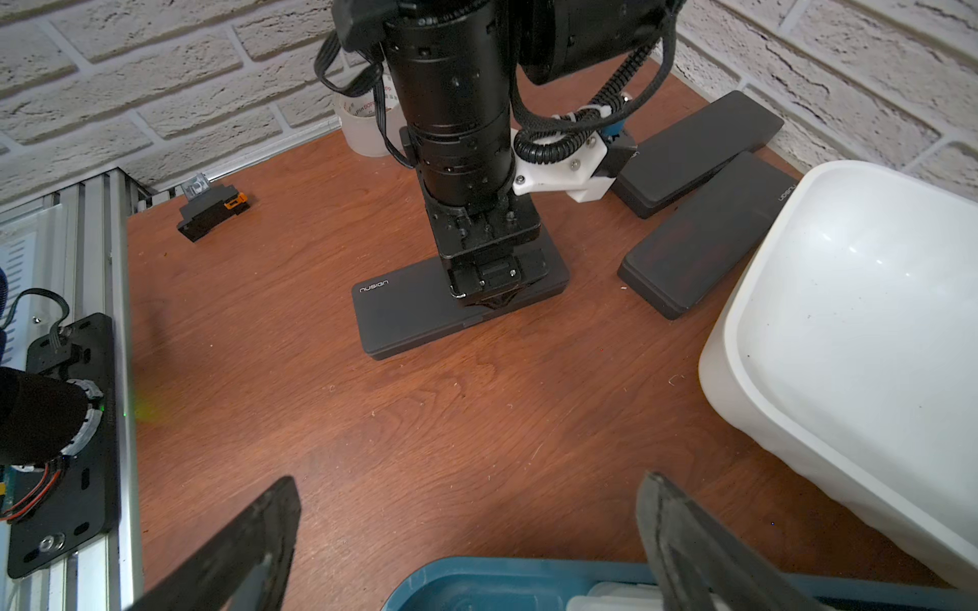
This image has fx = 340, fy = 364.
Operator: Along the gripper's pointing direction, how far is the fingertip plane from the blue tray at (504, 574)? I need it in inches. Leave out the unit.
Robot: 1.5
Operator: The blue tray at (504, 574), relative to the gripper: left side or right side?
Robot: right
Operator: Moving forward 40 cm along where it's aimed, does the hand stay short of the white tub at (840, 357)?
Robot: no
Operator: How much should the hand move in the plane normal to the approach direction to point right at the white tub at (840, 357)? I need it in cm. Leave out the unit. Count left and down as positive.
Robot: -30.4, 7.9
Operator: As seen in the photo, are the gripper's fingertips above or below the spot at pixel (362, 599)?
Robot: above
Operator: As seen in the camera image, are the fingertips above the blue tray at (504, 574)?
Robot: yes
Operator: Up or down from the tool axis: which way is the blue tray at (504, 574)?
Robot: down
